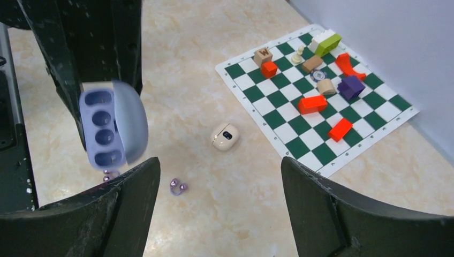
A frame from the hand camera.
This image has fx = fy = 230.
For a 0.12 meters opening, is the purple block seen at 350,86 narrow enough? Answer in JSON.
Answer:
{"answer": true}
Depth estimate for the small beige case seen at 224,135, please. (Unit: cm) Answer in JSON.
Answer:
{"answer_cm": 43.0}
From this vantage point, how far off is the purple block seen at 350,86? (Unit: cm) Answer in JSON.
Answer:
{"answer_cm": 49.0}
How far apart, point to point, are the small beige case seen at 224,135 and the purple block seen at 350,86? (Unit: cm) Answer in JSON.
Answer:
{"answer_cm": 29.3}
